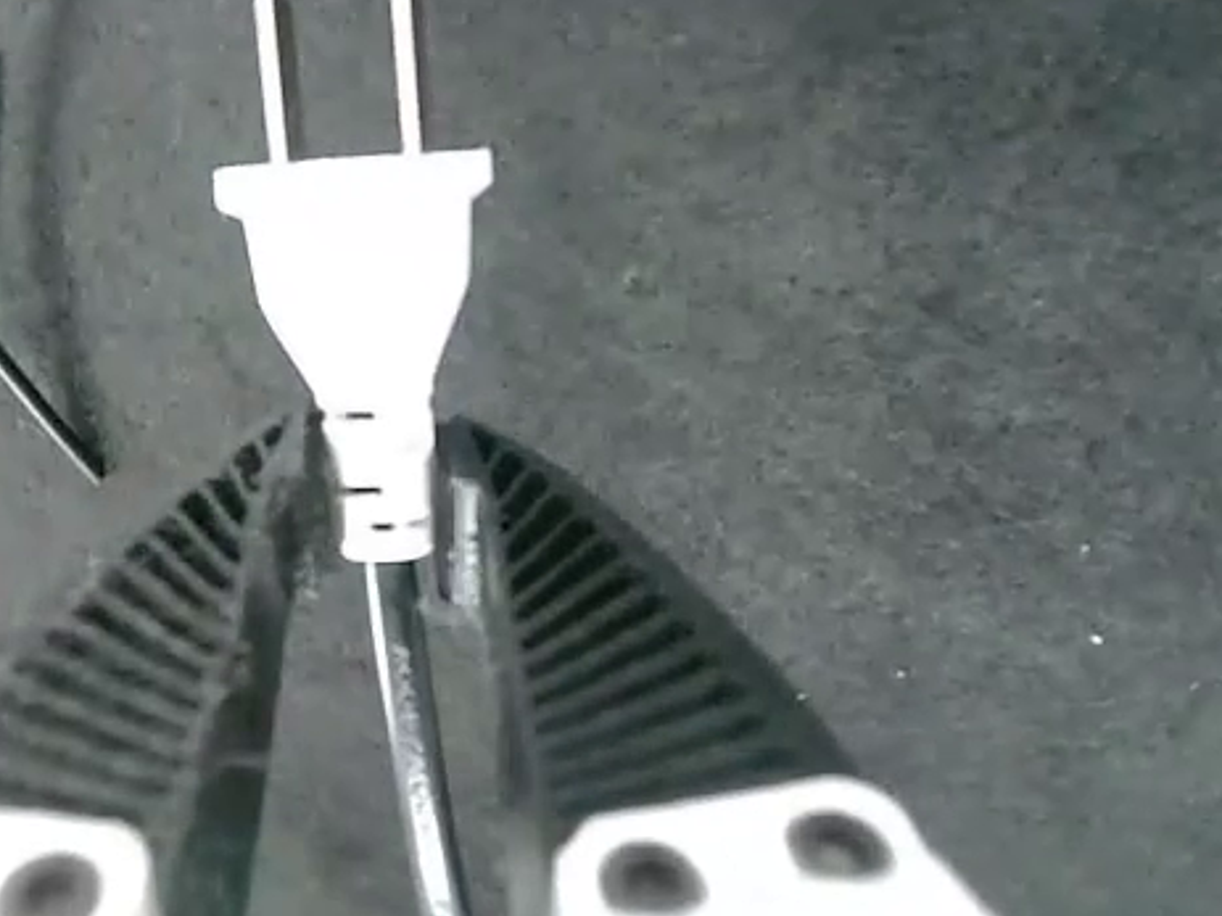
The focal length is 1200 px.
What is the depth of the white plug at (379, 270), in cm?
11.5
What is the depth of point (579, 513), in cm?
11.3
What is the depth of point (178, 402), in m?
0.210
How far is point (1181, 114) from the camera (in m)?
0.141
